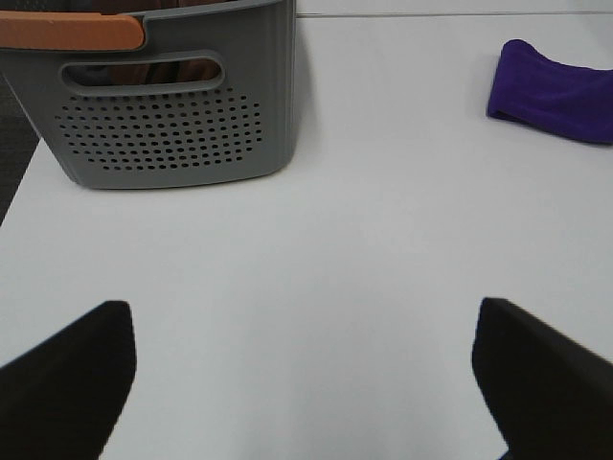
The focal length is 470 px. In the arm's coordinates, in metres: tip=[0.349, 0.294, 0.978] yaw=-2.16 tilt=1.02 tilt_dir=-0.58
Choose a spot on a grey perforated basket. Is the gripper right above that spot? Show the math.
Grey perforated basket: pixel (172, 105)
Going straight down, the gripper lands: below the image
Error right in the image ≈ -0.106 m
Error up in the image ≈ 0.250 m
Image right, in the arm's axes = (cos(yaw), sin(yaw)) = (cos(-2.16), sin(-2.16)) = (-0.556, -0.831)
Image up, in the arm's axes = (-sin(yaw), cos(yaw)) = (0.831, -0.556)
Move = error right * image right + error up * image up = -0.106 * (-0.556, -0.831) + 0.250 * (0.831, -0.556) = (0.267, -0.051) m
Target = tip + move = (0.349, 0.294) + (0.267, -0.051) = (0.616, 0.243) m
Length of the move = sqrt(0.267^2 + (-0.051)^2) = 0.272 m
Lined up (within 0.02 m)? 0.272 >= 0.02, so no
